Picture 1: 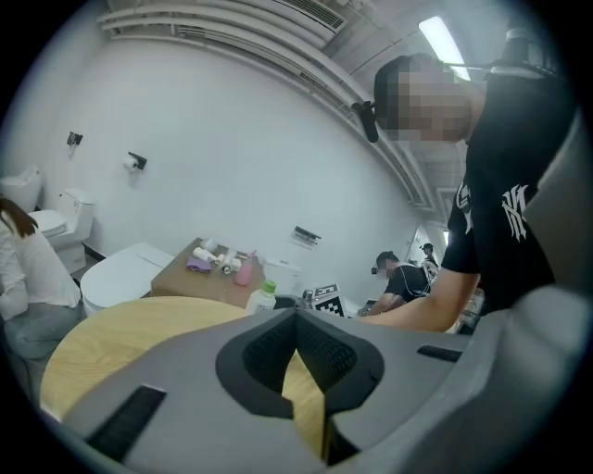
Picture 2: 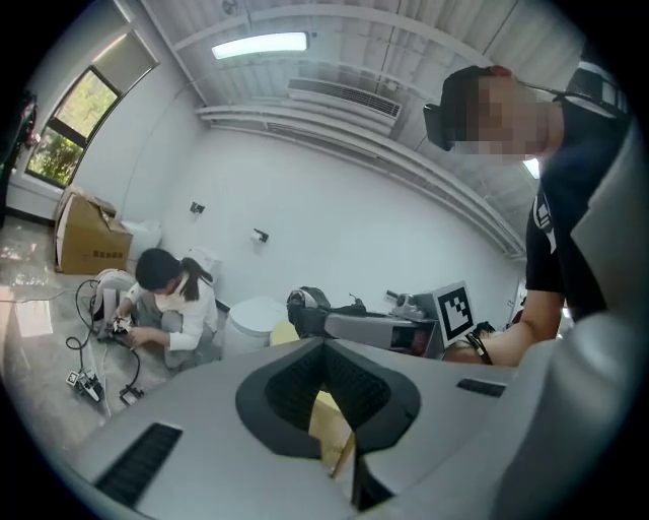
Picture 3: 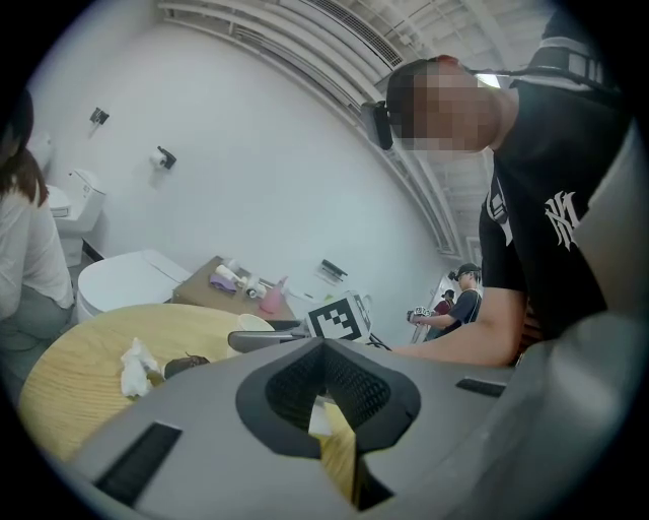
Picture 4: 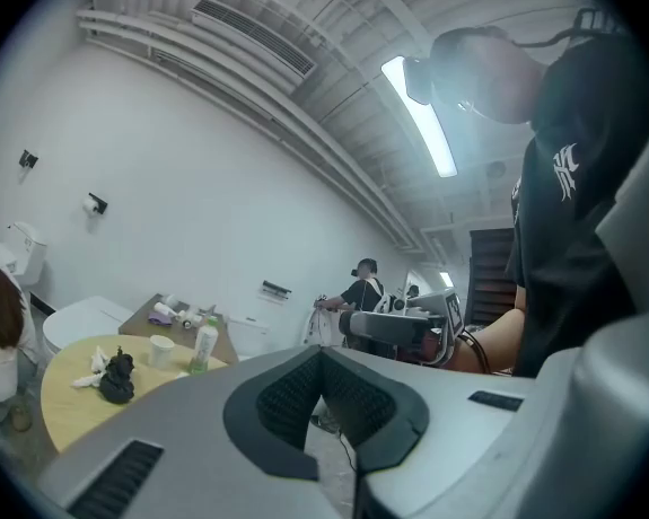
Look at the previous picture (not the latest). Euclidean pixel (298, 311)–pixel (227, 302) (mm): 647
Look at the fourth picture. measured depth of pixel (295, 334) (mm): 1670
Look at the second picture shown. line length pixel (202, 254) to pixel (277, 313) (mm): 968
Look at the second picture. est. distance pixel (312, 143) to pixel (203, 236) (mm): 1708
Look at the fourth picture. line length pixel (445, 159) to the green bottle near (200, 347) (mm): 1860
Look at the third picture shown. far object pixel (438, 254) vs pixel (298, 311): pixel (438, 254)
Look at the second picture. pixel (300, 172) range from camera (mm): 1643
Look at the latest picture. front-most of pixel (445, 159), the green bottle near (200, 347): green bottle near (200, 347)
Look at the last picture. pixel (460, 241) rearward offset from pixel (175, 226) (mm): 1323
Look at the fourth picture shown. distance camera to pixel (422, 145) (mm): 1210
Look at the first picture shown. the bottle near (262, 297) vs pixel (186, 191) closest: bottle near (262, 297)
